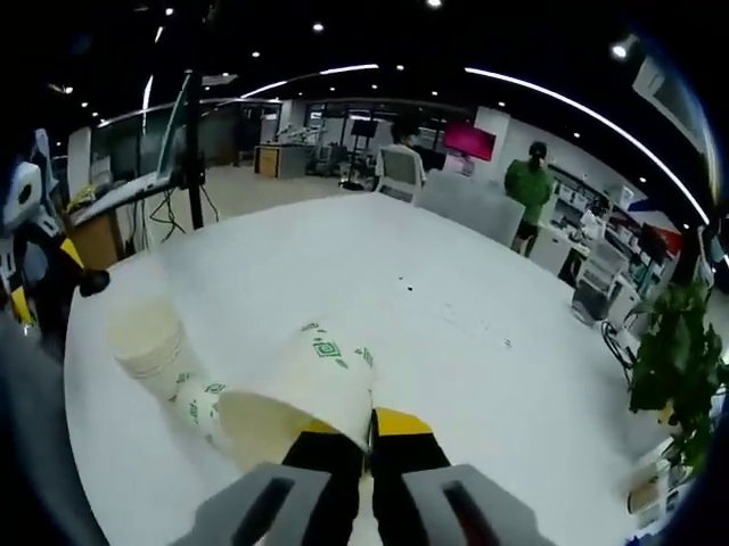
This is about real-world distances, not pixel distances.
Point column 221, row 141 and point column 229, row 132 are 0.3m apart.
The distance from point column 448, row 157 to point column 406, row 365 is 2.7m.
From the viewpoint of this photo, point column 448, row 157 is 2.3m away.
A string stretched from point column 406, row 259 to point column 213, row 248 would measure 0.4m.
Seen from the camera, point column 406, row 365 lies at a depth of 0.3m.
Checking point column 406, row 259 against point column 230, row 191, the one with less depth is point column 406, row 259.
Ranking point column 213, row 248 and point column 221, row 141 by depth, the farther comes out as point column 221, row 141.
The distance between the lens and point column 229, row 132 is 4.1m.
